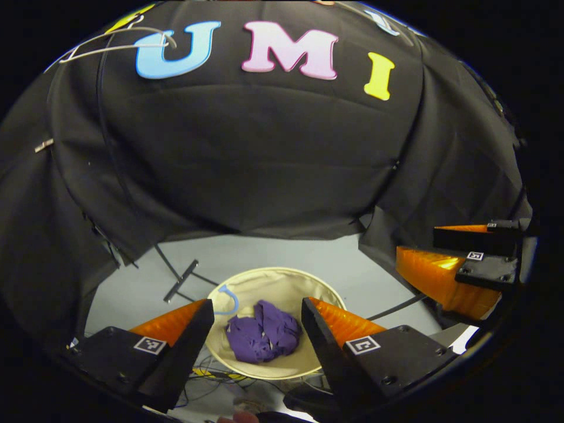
**Question:** Which is further into the scene, the point at column 191, row 89 or the point at column 100, row 222?
**Answer:** the point at column 100, row 222

**Question:** What's the extra depth of the point at column 260, row 238 beyond the point at column 224, row 110?
**Answer:** Depth difference is 0.570 m.

**Question:** What's the range from the camera to the point at column 130, row 314?
**Answer:** I'd say 0.616 m.

